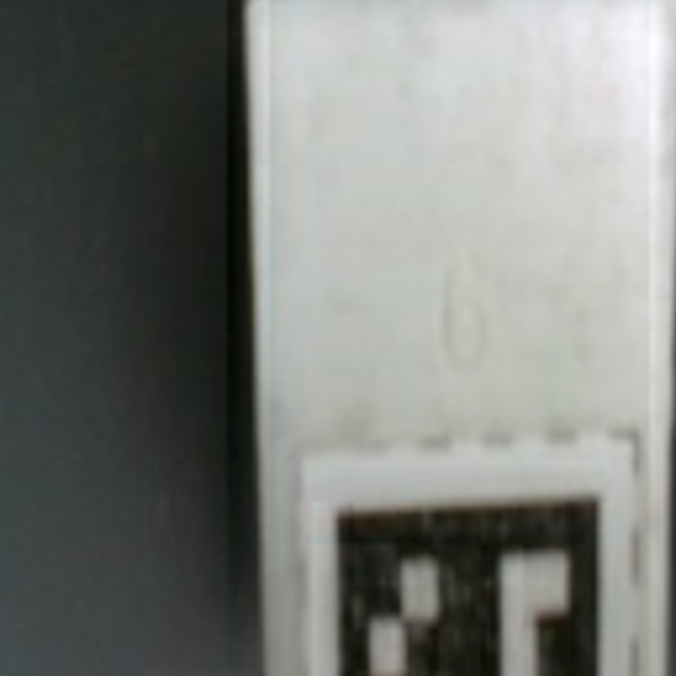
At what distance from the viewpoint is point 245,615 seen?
0.319 feet

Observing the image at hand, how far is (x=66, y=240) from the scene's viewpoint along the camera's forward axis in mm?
94

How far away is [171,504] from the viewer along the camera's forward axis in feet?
0.317

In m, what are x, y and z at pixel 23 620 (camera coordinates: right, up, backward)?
(-0.036, -0.018, -0.100)

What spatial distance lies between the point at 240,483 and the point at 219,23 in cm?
2.9

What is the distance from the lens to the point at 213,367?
0.094m

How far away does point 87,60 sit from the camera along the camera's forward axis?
9.2cm

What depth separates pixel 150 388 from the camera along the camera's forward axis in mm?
95

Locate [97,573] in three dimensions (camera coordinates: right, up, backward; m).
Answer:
(-0.027, -0.015, -0.098)

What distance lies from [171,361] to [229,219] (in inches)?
0.45

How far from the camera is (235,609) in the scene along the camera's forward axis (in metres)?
0.097

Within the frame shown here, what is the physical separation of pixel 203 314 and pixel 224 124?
0.040ft

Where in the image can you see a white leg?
(467, 324)

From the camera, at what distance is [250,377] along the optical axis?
0.309ft
